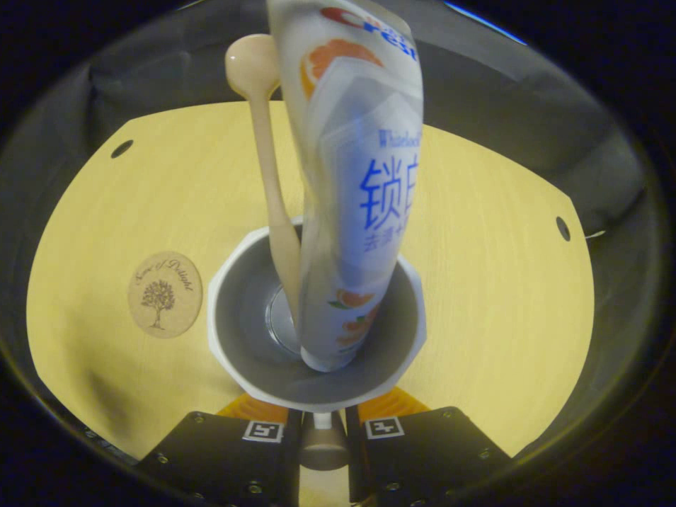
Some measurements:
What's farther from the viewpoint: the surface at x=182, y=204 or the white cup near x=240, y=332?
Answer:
The surface at x=182, y=204
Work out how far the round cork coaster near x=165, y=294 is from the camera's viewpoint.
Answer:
16.6 centimetres
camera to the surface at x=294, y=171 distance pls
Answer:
24.4 centimetres
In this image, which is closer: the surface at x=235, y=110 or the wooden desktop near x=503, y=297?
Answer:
The wooden desktop near x=503, y=297
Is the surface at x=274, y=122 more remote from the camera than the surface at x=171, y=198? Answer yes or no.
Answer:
Yes
